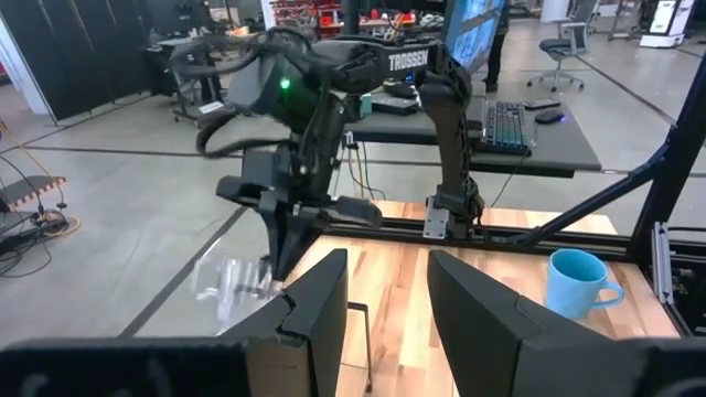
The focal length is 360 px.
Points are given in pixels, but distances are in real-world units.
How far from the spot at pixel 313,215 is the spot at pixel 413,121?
~111.8 cm
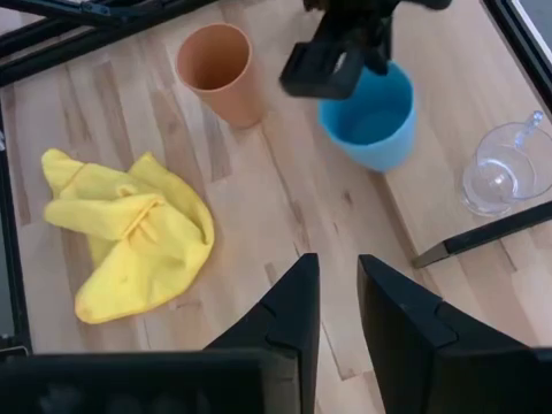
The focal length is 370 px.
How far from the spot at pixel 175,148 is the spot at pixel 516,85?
~44.0 cm
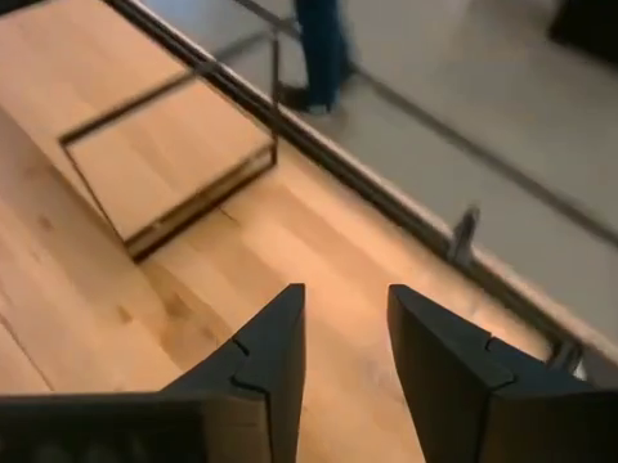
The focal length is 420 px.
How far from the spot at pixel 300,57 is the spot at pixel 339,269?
~177.8 cm
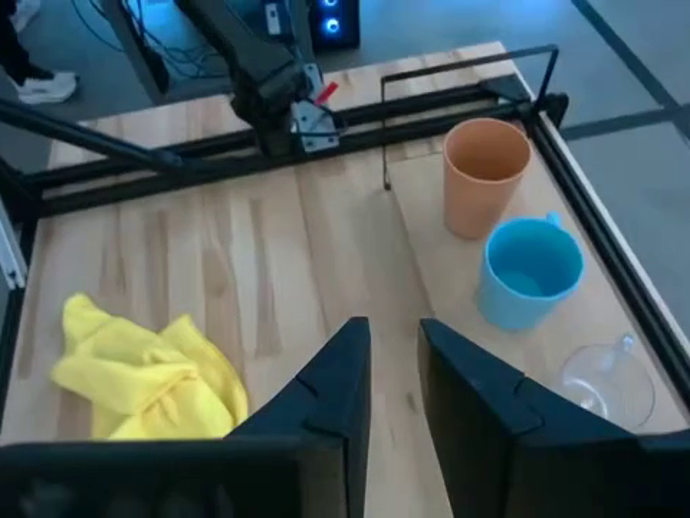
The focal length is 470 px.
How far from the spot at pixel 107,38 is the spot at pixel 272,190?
~209.5 cm
